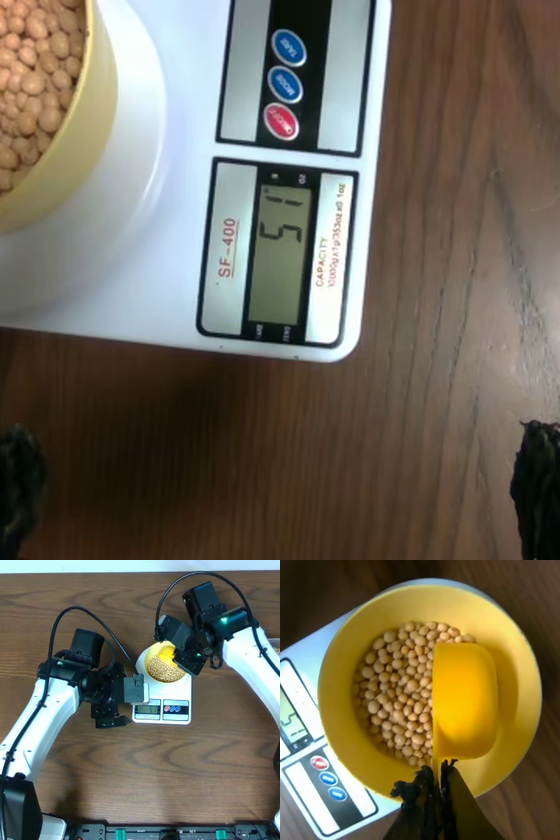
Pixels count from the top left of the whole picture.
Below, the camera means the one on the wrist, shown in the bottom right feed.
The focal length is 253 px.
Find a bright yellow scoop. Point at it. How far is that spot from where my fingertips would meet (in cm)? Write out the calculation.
Where the fingertips would meet: at (429, 791), depth ≈ 9.5 cm
Bright yellow scoop: at (464, 700), depth ≈ 12.2 cm
Forward = object depth − fingertip depth = 12.2 − 9.5 = 2.7 cm
Right of the fingertips ≈ 1.7 cm
Down from the fingertips ≈ -3.4 cm
Straight-line distance = √(forward² + right² + down²) = √(2.7² + 1.7² + (-3.4)²) = 4.7 cm
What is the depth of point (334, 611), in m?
0.208
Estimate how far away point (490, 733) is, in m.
0.124
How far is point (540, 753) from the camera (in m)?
0.223
